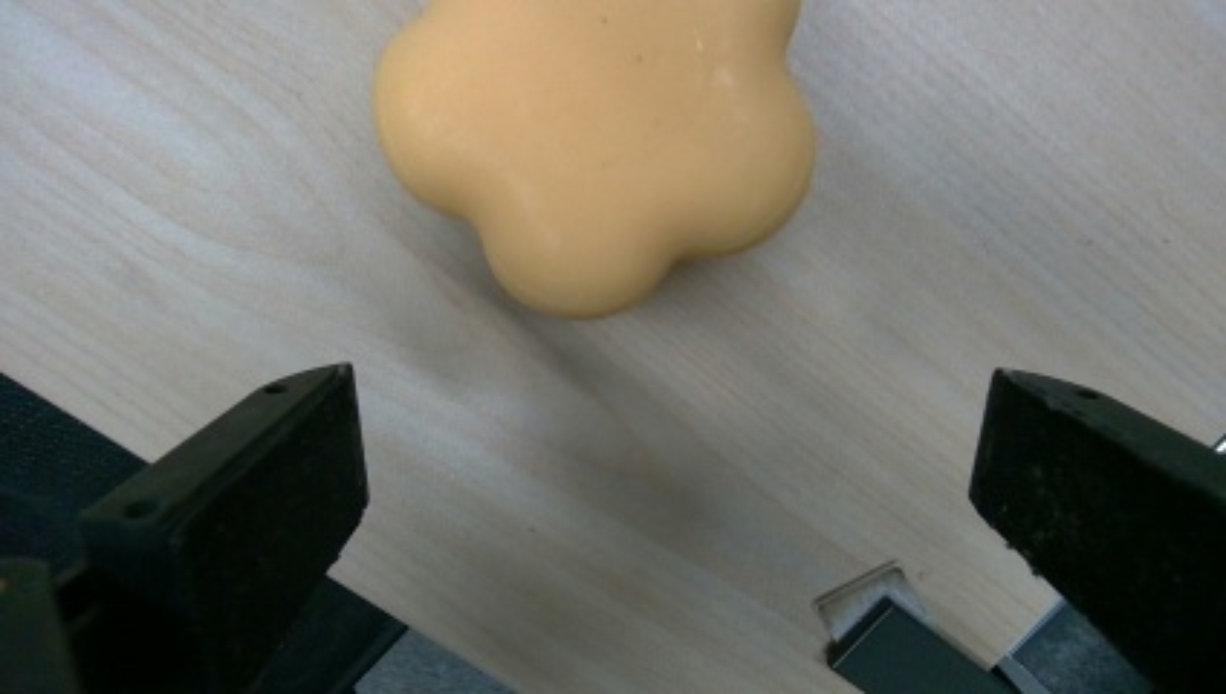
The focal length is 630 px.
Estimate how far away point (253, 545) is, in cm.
6.5
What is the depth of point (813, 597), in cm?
14.1
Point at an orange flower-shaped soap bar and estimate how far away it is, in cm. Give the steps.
Location: (594, 122)
Edges: (388, 159), (813, 159)
Apparent size = 813 − 388 = 425 px
Actual size ≈ 6.0 cm
Depth = focal length × actual size ÷ apparent size = 630 × 6.0 ÷ 425 = 8.9 cm
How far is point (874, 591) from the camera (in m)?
0.137
